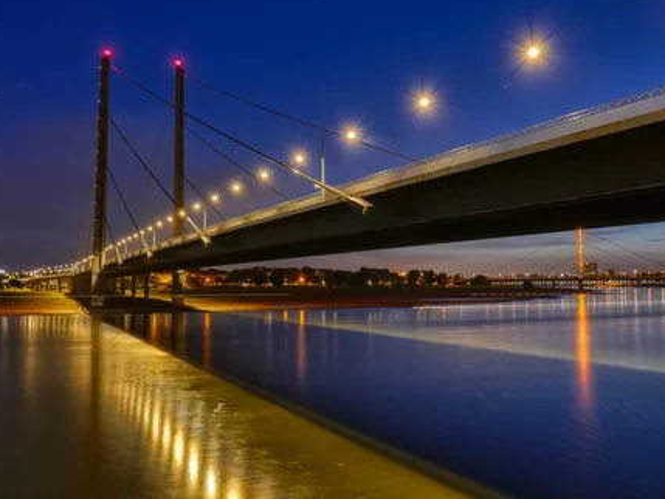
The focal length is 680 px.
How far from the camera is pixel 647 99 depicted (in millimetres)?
14734

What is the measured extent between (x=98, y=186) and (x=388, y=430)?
70061 mm

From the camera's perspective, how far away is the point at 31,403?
52.1 feet

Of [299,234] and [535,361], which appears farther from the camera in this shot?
[299,234]

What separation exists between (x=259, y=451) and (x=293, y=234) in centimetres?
2526

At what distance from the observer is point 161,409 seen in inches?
592

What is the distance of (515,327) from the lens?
4765cm

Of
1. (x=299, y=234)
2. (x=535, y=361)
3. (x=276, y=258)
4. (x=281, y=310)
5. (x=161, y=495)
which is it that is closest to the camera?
(x=161, y=495)

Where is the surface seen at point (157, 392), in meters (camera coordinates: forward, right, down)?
(17.42, -4.36, 3.58)

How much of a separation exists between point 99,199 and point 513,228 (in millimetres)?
60463

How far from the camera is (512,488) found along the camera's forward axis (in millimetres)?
10487

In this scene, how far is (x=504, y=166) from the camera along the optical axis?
1942 centimetres

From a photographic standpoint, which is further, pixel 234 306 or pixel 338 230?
pixel 234 306

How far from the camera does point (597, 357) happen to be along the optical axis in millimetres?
29311

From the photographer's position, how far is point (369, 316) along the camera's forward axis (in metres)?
61.6

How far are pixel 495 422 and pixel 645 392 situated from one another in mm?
6903

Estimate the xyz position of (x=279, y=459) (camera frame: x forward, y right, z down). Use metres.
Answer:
(10.81, -0.82, 3.30)

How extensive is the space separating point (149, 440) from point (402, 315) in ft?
175

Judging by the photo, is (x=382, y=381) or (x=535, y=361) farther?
(x=535, y=361)

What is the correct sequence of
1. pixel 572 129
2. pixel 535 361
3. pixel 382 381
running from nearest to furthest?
pixel 572 129 → pixel 382 381 → pixel 535 361

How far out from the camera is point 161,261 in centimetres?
6854

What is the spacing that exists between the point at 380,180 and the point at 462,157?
4875mm

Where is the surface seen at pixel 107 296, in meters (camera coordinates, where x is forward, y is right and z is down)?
(75.54, -24.21, 5.09)
